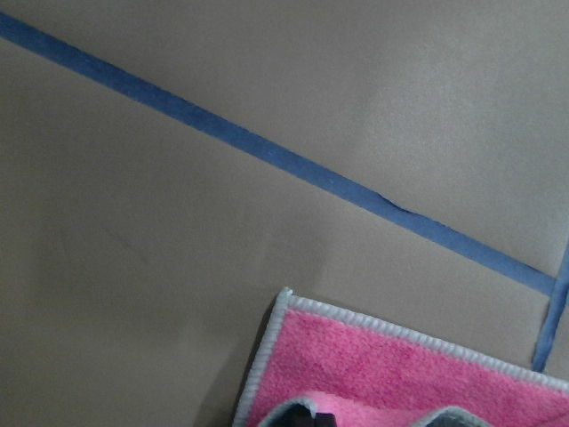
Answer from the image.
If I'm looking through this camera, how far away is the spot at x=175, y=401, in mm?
Looks like 181 mm.
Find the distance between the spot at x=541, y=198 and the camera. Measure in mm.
Roughly 222 mm.
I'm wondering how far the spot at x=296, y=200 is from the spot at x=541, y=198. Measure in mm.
That's roughly 135 mm.
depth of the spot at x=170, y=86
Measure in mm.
Roughly 189 mm.
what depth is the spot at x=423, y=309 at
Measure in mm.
I'd say 204 mm.
